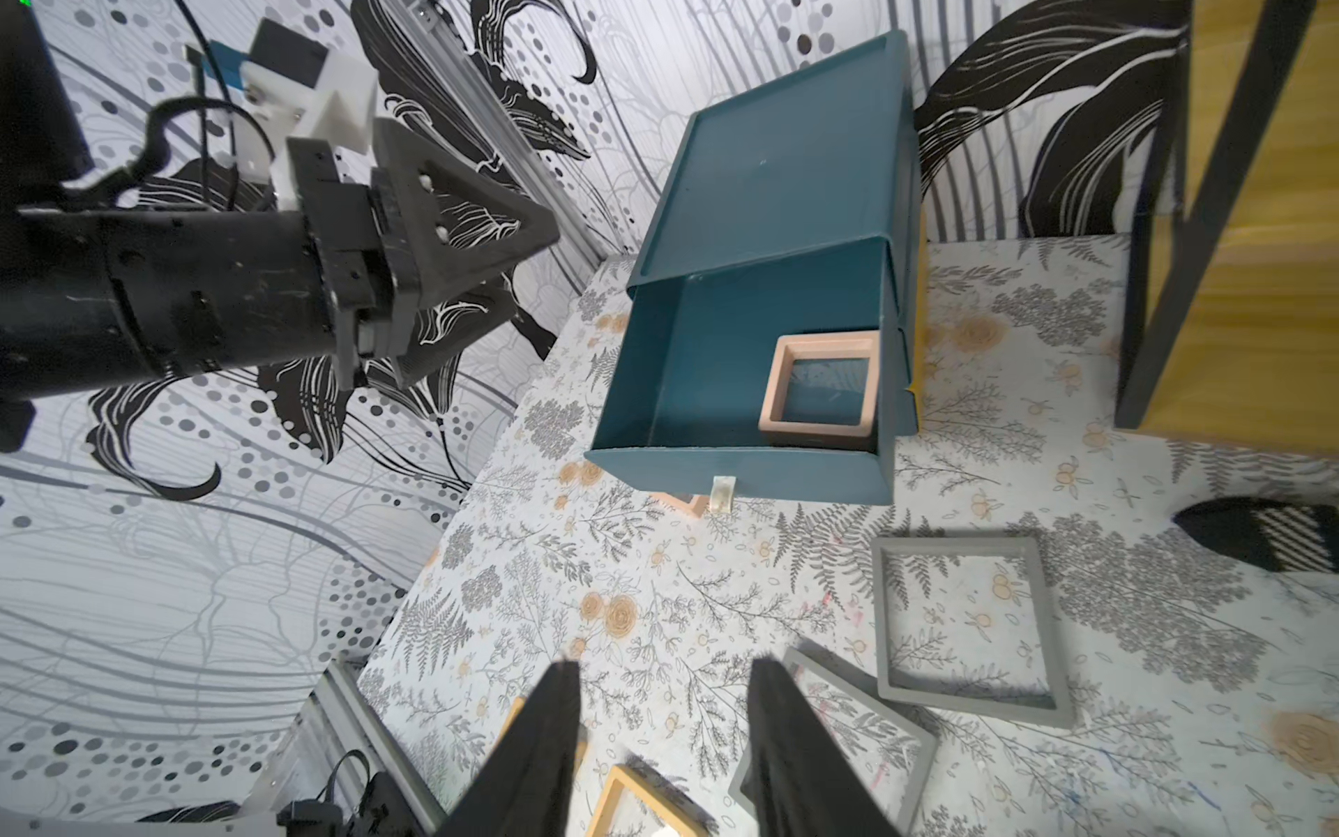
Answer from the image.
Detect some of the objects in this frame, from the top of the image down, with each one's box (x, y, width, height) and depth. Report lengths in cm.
1. teal box: [587, 31, 333, 473], 31.3 cm
2. pink square frame: [758, 330, 121, 114], 32.6 cm
3. gray square frame: [728, 648, 209, 186], 37.0 cm
4. yellow square frame: [587, 764, 121, 73], 39.1 cm

